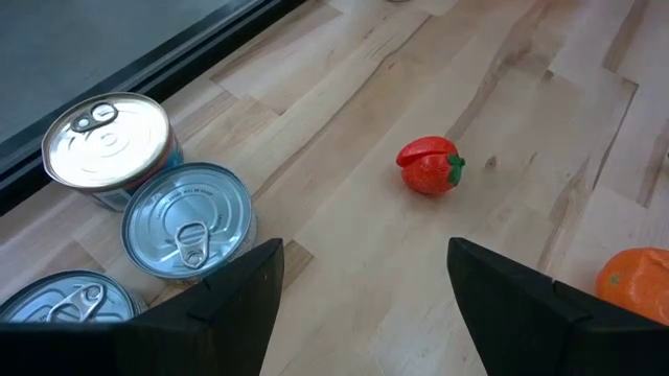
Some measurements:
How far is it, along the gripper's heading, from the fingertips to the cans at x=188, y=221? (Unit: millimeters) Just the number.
109
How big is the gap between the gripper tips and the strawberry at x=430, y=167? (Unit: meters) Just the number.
0.159
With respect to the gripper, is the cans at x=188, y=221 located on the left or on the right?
left
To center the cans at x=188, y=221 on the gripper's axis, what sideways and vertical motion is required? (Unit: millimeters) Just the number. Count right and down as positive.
-110, 41
